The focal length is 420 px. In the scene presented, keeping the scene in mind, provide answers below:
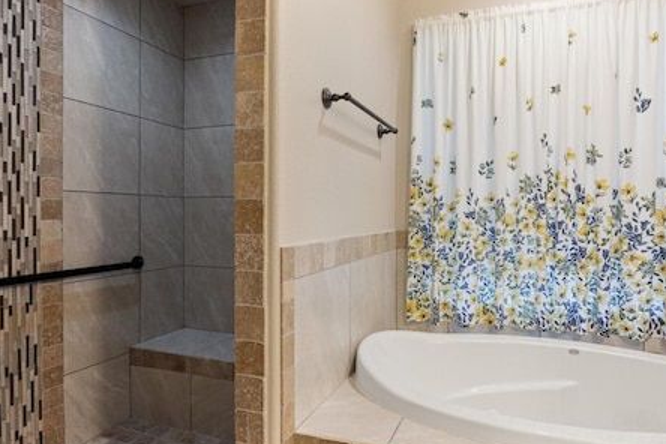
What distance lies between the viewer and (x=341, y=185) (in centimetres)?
161

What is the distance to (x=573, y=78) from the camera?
1.80 m

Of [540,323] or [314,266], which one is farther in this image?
[540,323]

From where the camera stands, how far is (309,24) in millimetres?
1353

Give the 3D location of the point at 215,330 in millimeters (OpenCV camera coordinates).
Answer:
(-733, 690, 2788)

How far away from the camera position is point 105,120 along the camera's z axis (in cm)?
237

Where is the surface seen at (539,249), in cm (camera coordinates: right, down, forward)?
(96, 13, 187)

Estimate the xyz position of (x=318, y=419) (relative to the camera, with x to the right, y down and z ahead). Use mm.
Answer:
(-38, 618, 1343)

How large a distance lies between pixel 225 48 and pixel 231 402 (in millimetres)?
2102

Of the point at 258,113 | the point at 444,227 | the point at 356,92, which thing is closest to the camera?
the point at 258,113

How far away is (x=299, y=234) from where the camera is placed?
4.27 ft

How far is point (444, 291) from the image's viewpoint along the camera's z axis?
6.74 ft

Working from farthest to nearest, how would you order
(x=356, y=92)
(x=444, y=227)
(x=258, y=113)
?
(x=444, y=227)
(x=356, y=92)
(x=258, y=113)

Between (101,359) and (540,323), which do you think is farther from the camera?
(101,359)

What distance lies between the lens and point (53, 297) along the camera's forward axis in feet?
6.95

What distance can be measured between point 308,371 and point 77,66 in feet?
6.26

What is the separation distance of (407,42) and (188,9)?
5.07 feet

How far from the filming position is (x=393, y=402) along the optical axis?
53.9 inches

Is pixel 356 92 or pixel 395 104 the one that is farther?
pixel 395 104

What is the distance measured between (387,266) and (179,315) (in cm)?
150

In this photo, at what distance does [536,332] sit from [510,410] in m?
0.38

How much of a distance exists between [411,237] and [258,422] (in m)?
1.20

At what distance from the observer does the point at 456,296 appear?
6.66 ft
